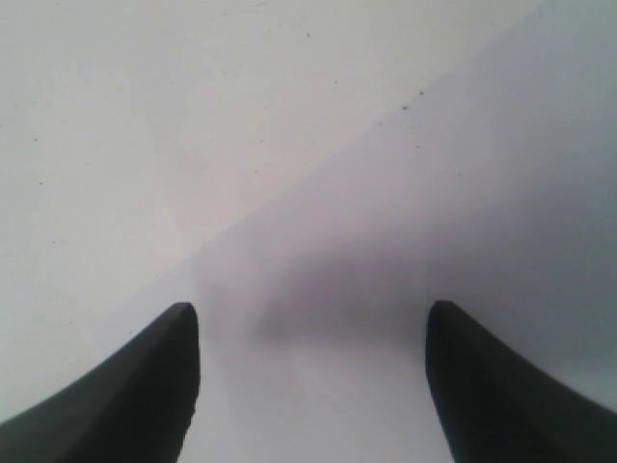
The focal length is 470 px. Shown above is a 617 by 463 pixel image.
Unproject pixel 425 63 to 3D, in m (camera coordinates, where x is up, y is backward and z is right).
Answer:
(0.040, -0.129, 0.032)

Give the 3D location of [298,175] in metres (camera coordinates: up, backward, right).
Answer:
(0.010, -0.133, -0.002)

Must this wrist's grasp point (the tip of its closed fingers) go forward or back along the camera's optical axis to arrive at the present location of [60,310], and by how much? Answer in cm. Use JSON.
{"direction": "forward", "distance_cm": 2.3}

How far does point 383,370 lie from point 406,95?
0.07 meters

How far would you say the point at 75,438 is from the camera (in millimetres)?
65

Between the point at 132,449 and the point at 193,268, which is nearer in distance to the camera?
the point at 132,449

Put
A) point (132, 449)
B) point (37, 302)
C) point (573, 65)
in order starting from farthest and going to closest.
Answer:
point (37, 302) > point (573, 65) > point (132, 449)

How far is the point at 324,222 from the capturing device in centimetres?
13.1

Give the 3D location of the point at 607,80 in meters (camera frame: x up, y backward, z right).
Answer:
(0.033, -0.122, 0.077)

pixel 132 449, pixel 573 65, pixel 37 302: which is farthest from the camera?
pixel 37 302

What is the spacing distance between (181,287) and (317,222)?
0.04 m

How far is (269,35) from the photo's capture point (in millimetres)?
135

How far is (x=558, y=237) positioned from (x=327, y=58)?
77 mm

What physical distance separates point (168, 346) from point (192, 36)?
0.290ft

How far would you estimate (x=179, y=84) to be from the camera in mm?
138

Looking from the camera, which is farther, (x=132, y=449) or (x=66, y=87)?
(x=66, y=87)

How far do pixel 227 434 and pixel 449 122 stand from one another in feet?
0.35

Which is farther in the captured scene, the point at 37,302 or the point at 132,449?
the point at 37,302

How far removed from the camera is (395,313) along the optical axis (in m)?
0.13

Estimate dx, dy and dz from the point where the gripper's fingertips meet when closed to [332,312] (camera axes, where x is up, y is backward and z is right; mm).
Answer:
(4, -11, 5)

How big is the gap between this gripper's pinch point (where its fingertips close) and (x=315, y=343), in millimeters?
14

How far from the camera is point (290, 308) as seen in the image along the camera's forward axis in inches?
5.24

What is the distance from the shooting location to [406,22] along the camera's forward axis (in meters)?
0.13

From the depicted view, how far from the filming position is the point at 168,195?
0.14m

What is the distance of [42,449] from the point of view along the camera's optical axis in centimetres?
6.2

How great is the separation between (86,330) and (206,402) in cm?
4.2

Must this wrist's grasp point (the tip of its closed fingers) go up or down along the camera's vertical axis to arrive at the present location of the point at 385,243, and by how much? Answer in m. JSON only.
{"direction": "up", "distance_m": 0.023}
